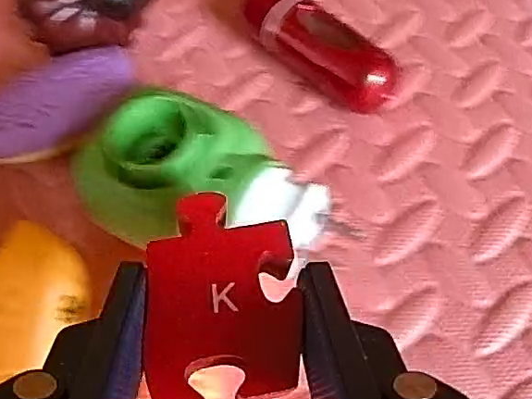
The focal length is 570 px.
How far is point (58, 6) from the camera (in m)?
0.222
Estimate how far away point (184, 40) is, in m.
0.251
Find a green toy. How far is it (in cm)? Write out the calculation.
Pixel: (166, 145)
Opposite edges: (73, 167), (289, 169)
Apparent span = sqrt((289 - 73)^2 + (169 - 167)^2) = 216 px
Physical span: about 6.6 cm
Distance from the camera = focal length * physical span / apparent span = 570 * 6.6 / 216 = 17.4 cm
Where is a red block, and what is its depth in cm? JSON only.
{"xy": [212, 313], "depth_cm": 10.9}
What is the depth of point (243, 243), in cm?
11.6
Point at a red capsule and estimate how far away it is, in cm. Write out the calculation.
Pixel: (289, 25)
Opposite edges: (299, 75), (338, 20)
Apparent span = sqrt((338 - 299)^2 + (75 - 20)^2) = 67 px
Physical span: about 2.5 cm
Distance from the camera = focal length * physical span / apparent span = 570 * 2.5 / 67 = 21.3 cm
